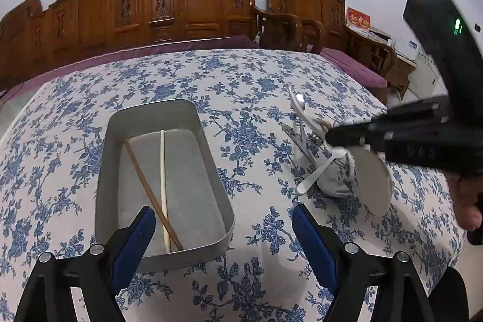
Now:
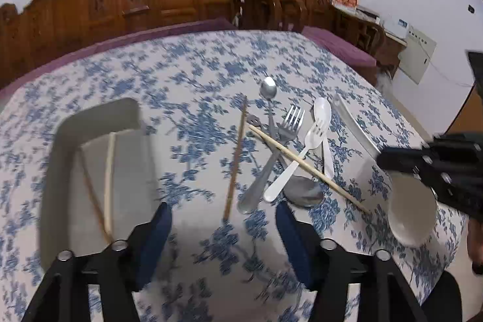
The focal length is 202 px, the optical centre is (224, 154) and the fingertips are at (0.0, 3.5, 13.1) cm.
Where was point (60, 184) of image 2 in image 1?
[112, 172]
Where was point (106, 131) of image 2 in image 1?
[156, 128]
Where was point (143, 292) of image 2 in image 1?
[199, 273]
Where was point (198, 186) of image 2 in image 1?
[247, 180]
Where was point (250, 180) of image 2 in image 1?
[290, 177]
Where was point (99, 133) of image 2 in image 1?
[148, 130]
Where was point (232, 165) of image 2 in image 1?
[274, 165]
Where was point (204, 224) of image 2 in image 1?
[255, 211]
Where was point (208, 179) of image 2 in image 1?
[255, 175]
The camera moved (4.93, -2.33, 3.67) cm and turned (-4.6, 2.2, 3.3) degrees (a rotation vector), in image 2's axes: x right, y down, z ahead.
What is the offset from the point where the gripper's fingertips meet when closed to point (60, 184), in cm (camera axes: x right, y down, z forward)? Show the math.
Same point in image 1: (112, 172)
Lens distortion: too large to triangulate
Estimated depth ≈ 17.7 cm
Right of the camera ≈ -19.3 cm
Down from the camera ≈ 3.5 cm
From the fingertips = (right, down, depth) − fingertips = (-19.3, 3.5, 17.7) − (0.0, 3.5, 13.1) = (-19.3, 0.0, 4.6) cm
Would closing now pinch that exact spot? no
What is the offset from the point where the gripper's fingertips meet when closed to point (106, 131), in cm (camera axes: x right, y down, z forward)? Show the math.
Same point in image 1: (156, 128)
Lens distortion: too large to triangulate
Estimated depth ≈ 25.2 cm
Right of the camera ≈ -16.8 cm
Down from the camera ≈ -3.3 cm
From the fingertips = (right, down, depth) − fingertips = (-16.8, -3.3, 25.2) − (0.0, 3.5, 13.1) = (-16.8, -6.8, 12.1) cm
Would closing now pinch that exact spot? no
